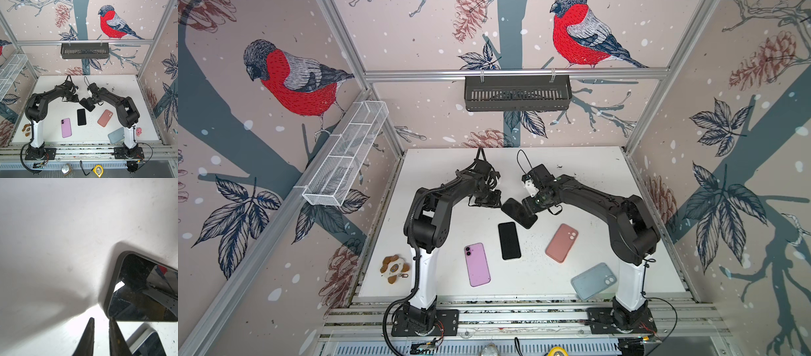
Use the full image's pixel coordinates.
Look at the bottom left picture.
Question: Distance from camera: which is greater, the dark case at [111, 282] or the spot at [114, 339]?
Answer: The dark case at [111, 282].

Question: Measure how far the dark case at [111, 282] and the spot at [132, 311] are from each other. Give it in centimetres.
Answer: 4.6 centimeters.

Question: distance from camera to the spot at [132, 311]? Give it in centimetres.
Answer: 11.7 centimeters.

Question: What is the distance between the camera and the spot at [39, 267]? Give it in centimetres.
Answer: 8.7 centimeters.

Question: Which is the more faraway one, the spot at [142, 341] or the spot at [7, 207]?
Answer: The spot at [142, 341].

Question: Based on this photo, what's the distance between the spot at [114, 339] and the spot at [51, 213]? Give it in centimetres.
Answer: 9.7 centimeters.

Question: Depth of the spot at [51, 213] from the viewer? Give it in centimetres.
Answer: 8.1 centimeters.

